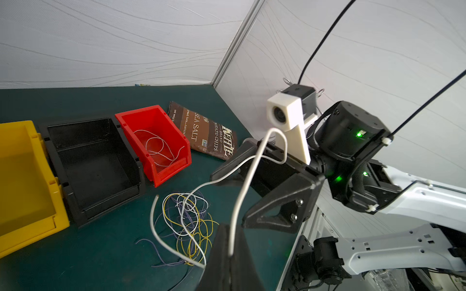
1. Does the left half of the photo contain less or more of the black bin at column 97, row 166 than the right half?
a. less b. more
b
2. The yellow bin at column 36, row 191 would linger in the frame longest under a pan in which direction, left or right?
a. right b. left
b
3. If the hand sits mid-frame, which side of it, right or left, has more room to spare because of the yellow bin at column 36, row 191?
a. left b. right
b
